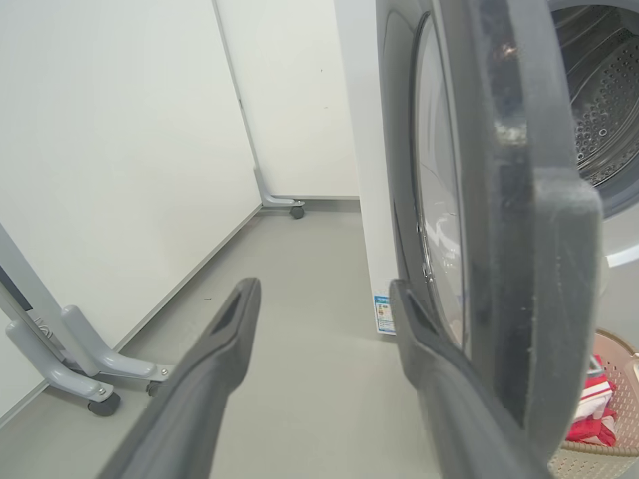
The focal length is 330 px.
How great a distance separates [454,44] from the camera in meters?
0.11

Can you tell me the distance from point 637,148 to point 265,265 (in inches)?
36.05

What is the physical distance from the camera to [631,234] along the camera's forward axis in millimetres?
453

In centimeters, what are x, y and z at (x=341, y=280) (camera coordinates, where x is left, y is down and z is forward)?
(-6.4, 11.8, 95.5)

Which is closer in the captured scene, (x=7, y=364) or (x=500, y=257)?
(x=500, y=257)

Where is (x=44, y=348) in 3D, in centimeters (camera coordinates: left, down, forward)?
(58.6, 23.4, 69.8)

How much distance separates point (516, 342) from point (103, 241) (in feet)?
2.73

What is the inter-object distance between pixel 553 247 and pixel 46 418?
0.96 metres

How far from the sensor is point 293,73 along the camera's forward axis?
1075 millimetres

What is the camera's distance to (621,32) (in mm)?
363

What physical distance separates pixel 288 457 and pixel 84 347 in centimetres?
47.3

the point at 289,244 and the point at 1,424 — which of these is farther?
the point at 289,244

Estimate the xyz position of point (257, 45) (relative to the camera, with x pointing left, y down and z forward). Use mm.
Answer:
(194, -611, 1072)

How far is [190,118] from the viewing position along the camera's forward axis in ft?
3.20

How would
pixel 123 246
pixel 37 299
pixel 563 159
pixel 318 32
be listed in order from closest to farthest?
1. pixel 563 159
2. pixel 37 299
3. pixel 123 246
4. pixel 318 32

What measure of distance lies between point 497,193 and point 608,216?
19.65 inches

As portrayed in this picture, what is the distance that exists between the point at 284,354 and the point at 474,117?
721 mm

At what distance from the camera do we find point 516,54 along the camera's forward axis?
9.7 cm

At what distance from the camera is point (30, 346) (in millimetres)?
679

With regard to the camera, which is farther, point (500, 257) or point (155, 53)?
point (155, 53)

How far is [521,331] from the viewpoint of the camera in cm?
9.8

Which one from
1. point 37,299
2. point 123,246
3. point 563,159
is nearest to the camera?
point 563,159

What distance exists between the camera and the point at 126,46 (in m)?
0.78
